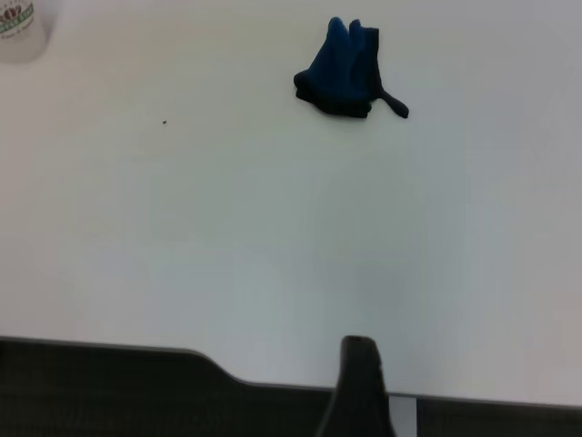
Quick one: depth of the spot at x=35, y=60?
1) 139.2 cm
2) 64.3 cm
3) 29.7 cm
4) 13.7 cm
2) 64.3 cm
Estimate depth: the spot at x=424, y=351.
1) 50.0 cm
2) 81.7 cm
1) 50.0 cm
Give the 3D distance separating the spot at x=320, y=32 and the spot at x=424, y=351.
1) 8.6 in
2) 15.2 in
2) 15.2 in
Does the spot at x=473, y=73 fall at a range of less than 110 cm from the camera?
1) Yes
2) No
1) Yes
